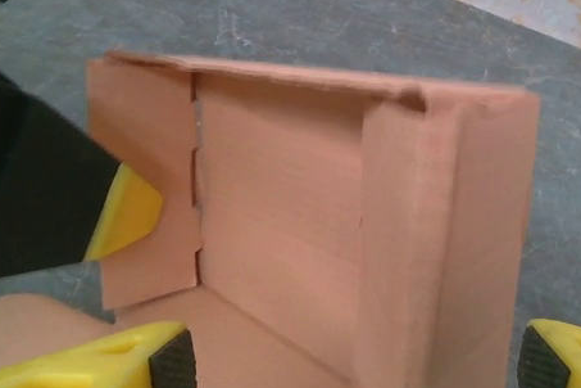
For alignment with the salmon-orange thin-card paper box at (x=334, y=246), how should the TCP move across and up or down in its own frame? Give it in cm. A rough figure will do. Move the gripper 1 centimeter to the left and 3 centimeters down.
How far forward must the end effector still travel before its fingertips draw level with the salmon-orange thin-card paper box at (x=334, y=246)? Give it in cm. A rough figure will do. Estimated 7 centimeters.
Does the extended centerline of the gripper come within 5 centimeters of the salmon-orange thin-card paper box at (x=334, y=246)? yes
